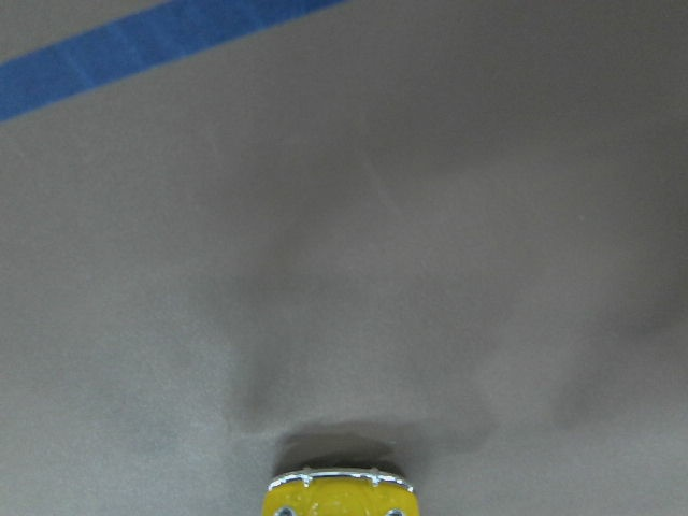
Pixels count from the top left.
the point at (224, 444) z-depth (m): 0.152
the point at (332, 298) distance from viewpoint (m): 0.128
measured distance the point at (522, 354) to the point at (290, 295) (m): 0.066
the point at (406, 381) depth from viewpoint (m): 0.142
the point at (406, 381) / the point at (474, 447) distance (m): 0.036
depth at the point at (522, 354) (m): 0.138
